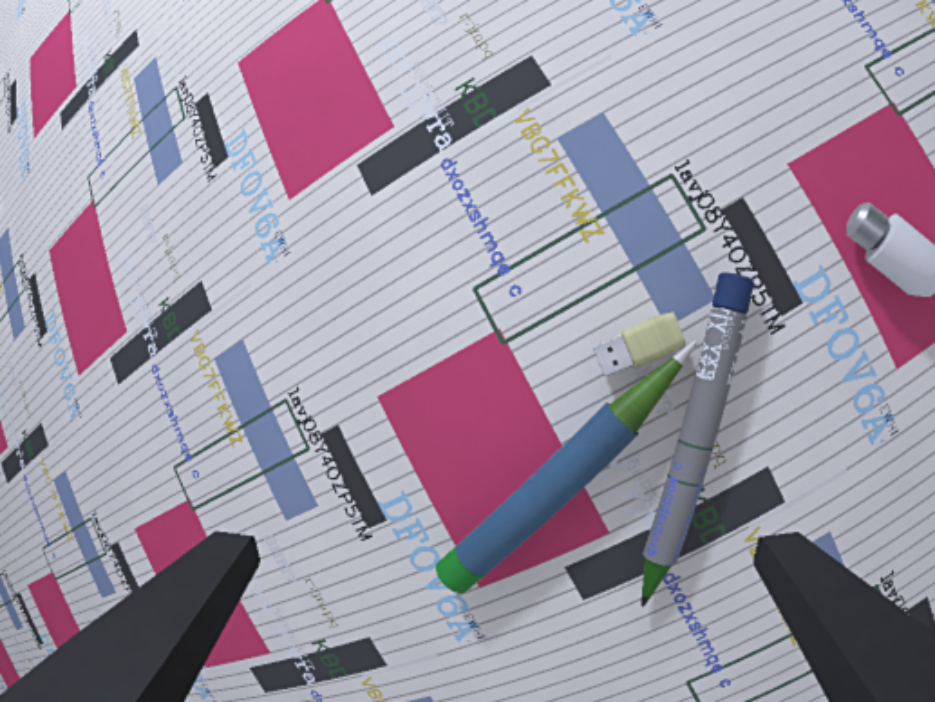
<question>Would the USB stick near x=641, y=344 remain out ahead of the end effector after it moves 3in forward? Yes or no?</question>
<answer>yes</answer>
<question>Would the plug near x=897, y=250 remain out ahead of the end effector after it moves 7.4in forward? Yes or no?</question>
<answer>no</answer>
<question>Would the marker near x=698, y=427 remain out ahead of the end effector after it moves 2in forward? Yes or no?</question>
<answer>yes</answer>
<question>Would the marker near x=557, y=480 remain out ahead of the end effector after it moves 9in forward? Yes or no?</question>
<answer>no</answer>
